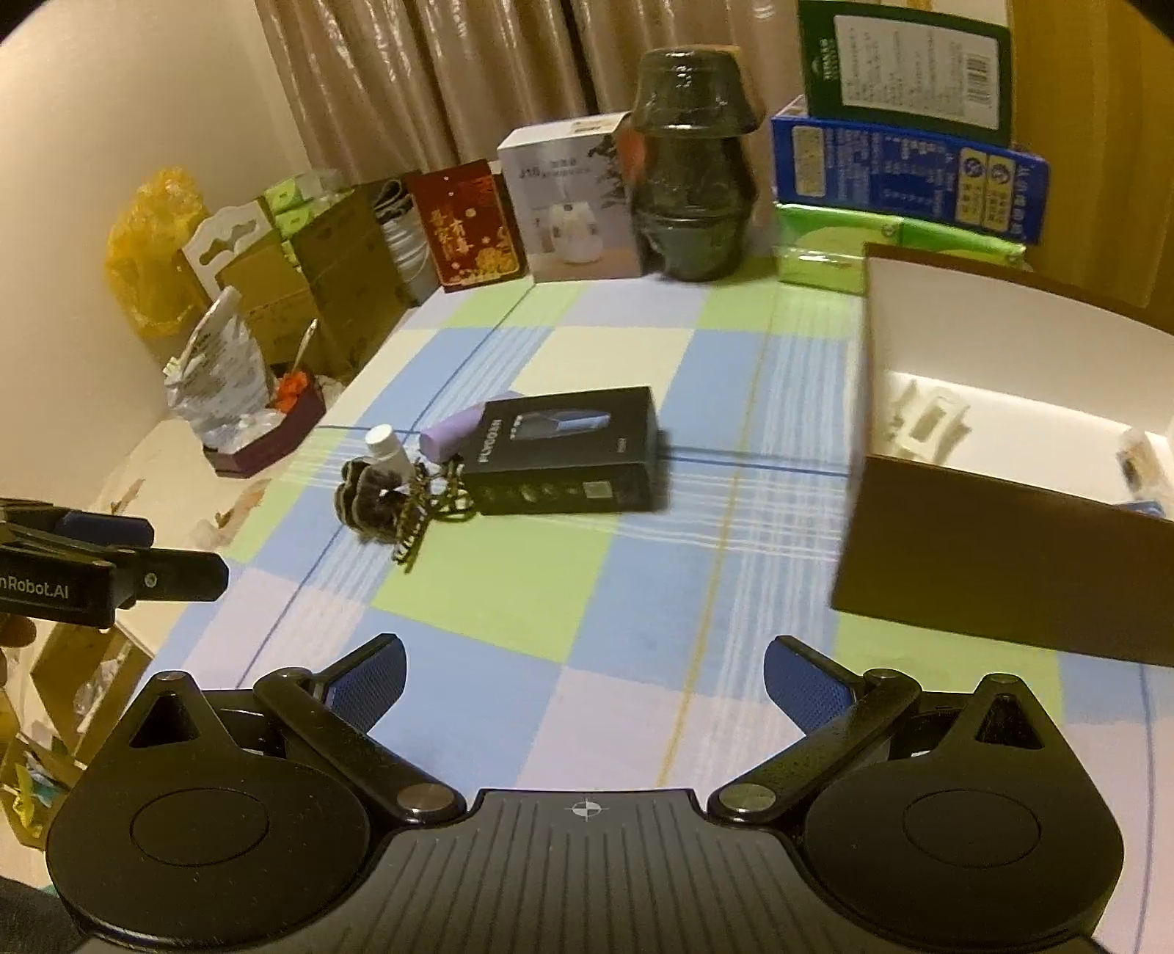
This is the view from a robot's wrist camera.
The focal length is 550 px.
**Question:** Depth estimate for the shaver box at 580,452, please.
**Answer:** The depth is 13.7 in.

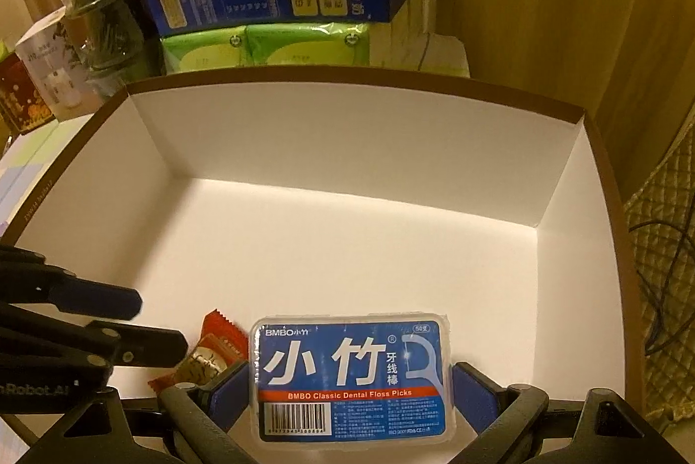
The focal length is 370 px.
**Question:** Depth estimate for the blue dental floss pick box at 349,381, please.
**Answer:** The depth is 5.0 in.

